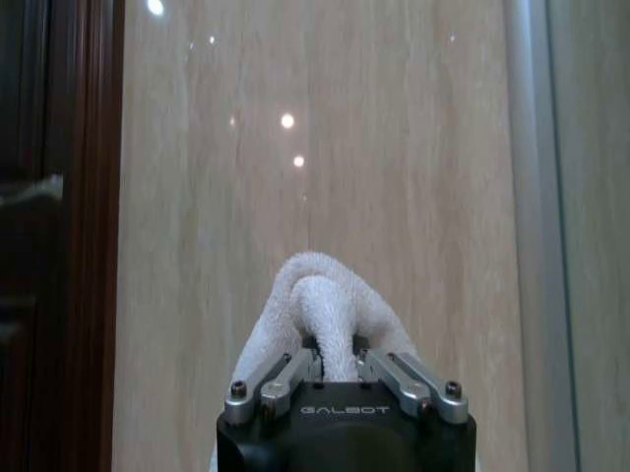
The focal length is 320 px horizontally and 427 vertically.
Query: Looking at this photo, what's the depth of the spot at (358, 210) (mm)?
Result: The spot at (358, 210) has a depth from the camera of 369 mm.
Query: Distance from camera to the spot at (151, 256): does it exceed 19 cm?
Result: yes
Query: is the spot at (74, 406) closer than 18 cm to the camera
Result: no
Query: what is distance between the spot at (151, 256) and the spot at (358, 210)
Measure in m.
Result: Measured point to point, the spot at (151, 256) and the spot at (358, 210) are 0.243 m apart.
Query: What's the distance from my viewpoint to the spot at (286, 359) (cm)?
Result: In camera coordinates, the spot at (286, 359) has a depth of 16.6 cm.
